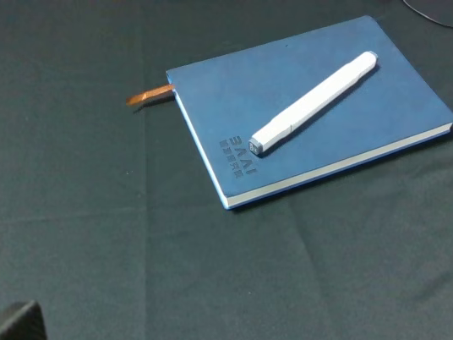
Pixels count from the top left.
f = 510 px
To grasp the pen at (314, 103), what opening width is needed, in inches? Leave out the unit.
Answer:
0.7
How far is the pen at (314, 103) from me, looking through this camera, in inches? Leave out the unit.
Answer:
16.7
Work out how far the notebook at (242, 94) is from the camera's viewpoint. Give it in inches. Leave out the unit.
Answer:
17.5
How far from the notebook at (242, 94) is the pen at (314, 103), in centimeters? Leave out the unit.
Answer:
6.4
